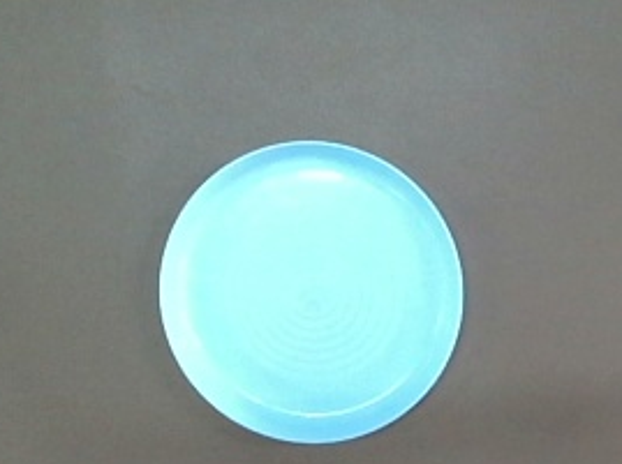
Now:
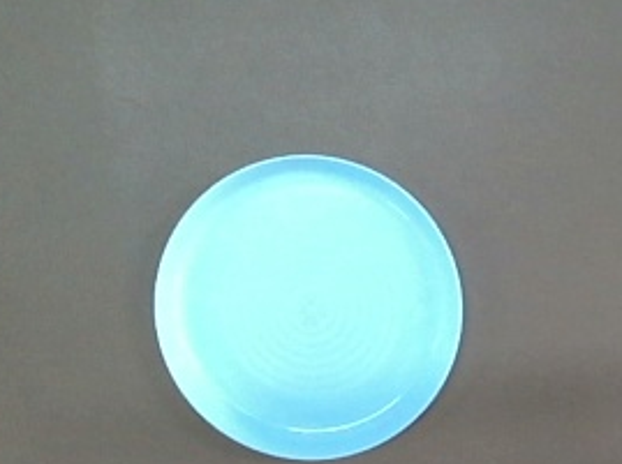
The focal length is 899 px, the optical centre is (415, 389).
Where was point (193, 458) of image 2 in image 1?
[196, 442]
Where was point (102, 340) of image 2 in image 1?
[108, 324]
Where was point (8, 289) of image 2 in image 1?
[15, 274]
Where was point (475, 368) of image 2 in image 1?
[475, 355]
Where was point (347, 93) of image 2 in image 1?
[350, 81]
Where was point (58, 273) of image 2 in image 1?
[65, 258]
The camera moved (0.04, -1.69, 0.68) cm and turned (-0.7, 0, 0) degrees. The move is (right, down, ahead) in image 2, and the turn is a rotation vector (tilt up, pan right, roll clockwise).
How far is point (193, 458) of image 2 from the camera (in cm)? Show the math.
Same point in image 1: (196, 442)
Lens distortion: small
Corrected for the turn = (196, 442) rotated by (0.7, 0, 0) degrees = (196, 431)
Parallax in y = 431 - 458 = -27 px
Pixels from centre = 431 - 389 = 42 px
Depth = (focal length · move down - pixels from centre · move ahead) / parallax = (899 · (-1.69) - 42 · 0.68) / (-27) = (-1519.31 - 28.56) / (-27) = -1547.87 / (-27) = 57.3 cm
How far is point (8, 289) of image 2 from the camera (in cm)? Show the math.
Same point in image 1: (15, 274)
Lens distortion: small
Corrected for the turn = (15, 274) rotated by (0.7, 0, 0) degrees = (14, 263)
Parallax in y = 263 - 289 = -26 px
Pixels from centre = 263 - 389 = -126 px
Depth = (focal length · move down - pixels from centre · move ahead) / parallax = (899 · (-1.69) - (-126) · 0.68) / (-26) = (-1519.31 - (-85.68)) / (-26) = -1433.63 / (-26) = 55.1 cm
